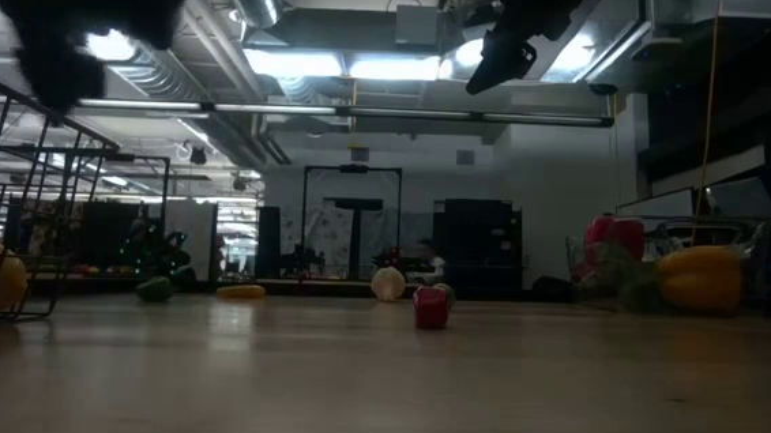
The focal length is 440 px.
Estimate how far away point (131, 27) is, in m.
0.366
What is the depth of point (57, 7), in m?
0.292
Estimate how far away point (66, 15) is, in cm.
28.9
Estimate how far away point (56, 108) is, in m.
0.321
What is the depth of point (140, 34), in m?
0.371
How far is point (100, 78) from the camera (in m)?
0.369
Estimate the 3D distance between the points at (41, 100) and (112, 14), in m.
0.092
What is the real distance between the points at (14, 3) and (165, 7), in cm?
9.7
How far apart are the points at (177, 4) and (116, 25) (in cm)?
5.5
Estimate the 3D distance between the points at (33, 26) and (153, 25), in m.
0.095
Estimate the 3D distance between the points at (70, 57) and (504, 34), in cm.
34.7
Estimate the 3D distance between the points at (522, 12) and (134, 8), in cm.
31.1
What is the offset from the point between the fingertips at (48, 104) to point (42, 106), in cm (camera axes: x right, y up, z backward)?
-1.7, 0.3, -1.7
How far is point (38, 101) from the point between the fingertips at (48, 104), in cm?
2.8
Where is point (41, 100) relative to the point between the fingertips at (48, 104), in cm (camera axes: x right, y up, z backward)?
-2.0, 0.8, -1.9
